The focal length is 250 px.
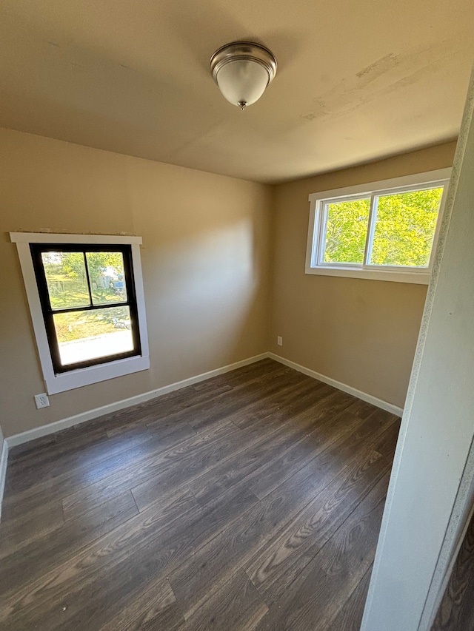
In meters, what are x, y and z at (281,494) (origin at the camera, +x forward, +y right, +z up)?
(1.66, 0.29, -1.18)

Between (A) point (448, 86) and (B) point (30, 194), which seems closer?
(A) point (448, 86)

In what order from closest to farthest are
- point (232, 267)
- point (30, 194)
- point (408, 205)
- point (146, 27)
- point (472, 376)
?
point (472, 376) < point (146, 27) < point (30, 194) < point (408, 205) < point (232, 267)

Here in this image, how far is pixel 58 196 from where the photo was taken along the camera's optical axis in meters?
1.93

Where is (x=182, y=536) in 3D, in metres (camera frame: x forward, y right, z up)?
(1.41, -0.30, -1.24)

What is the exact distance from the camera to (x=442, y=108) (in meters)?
1.39

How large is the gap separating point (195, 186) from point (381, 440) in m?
2.92

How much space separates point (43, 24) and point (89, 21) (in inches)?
6.7

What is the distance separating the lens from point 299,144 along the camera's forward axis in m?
1.91

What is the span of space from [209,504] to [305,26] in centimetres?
236

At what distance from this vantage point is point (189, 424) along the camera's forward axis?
7.64 ft

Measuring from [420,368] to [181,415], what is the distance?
2243mm

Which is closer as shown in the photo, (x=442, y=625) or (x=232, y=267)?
(x=442, y=625)

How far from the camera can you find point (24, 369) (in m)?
2.01

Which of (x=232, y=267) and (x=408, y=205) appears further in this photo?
(x=232, y=267)

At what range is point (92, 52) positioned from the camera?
3.36ft

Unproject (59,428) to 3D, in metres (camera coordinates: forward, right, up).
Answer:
(2.23, -1.56, -1.00)

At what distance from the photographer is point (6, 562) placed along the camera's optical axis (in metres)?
1.29

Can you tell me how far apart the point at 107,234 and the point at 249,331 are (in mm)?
2041

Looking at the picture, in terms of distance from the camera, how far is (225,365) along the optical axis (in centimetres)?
331

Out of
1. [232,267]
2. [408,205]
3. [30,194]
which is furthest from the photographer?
[232,267]

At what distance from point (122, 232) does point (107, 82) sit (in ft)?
3.88

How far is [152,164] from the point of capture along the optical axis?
2.30 metres
